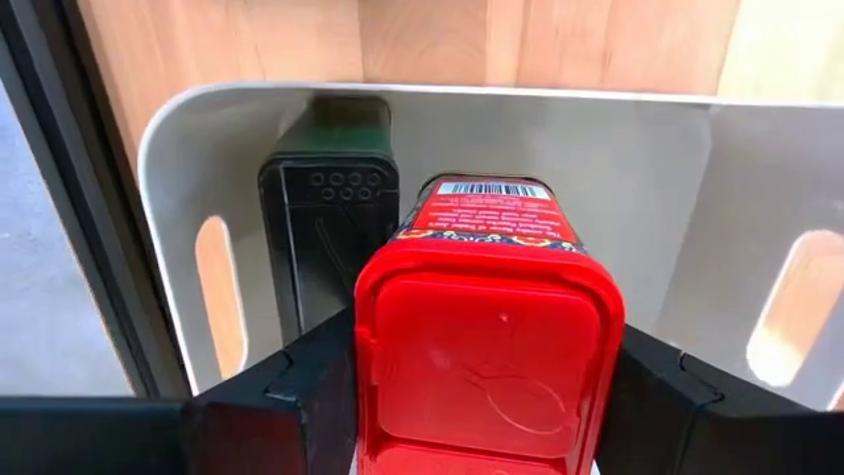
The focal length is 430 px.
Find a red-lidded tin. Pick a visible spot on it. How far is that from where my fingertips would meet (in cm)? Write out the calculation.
Where the fingertips would meet: at (465, 316), depth ≈ 11.0 cm
Red-lidded tin: at (488, 345), depth ≈ 7.4 cm
Forward = object depth - fingertip depth = 7.4 - 11.0 = -3.6 cm
Right of the fingertips ≈ 0.1 cm
Down from the fingertips ≈ -0.1 cm
Straight-line distance = √(forward² + right² + down²) = √((-3.6)² + 0.1² + (-0.1)²) = 3.6 cm
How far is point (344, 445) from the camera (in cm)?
8.0
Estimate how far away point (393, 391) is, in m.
0.079
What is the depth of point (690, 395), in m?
0.060
